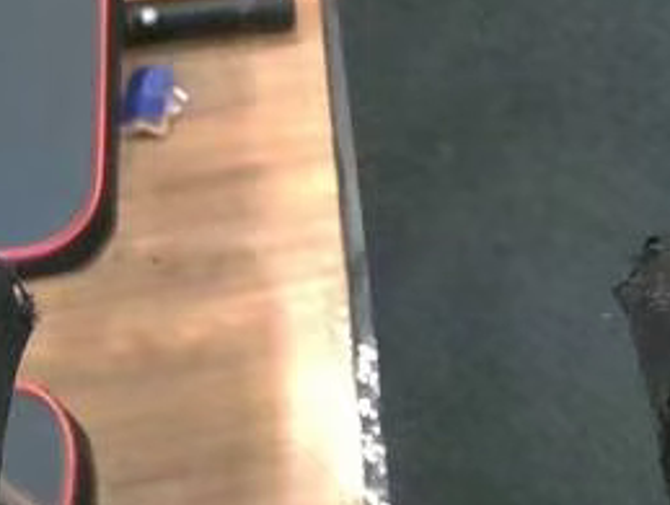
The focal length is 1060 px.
In this image, the depth of the black mat seen at (668, 81) is roughly 89.1 cm.
The distance between the camera and the point at (169, 229) comes out to 94.2 cm.
The point at (384, 226) sits 88.7 cm from the camera.
The straight-line distance between the black mat seen at (668, 81) and the point at (384, 226) is 27.0 cm.
Measured from the camera, the point at (640, 47) is 90.8 cm away.
The point at (296, 495) is at a depth of 83.9 cm.
